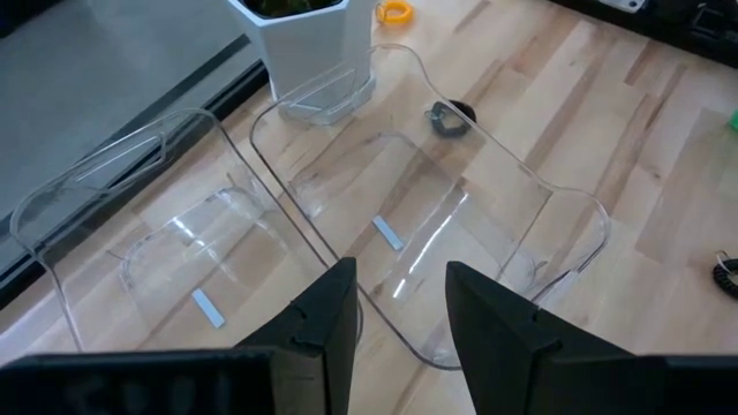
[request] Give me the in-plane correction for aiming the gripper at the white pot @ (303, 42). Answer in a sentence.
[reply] Jog 7.4 cm to the left and 8.5 cm up.
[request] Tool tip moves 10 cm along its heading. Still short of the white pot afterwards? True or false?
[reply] true
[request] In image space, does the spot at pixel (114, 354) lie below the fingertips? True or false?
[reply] True.
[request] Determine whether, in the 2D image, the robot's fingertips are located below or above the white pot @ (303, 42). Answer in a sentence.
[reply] In the 2D image, the robot's fingertips are below the white pot @ (303, 42).
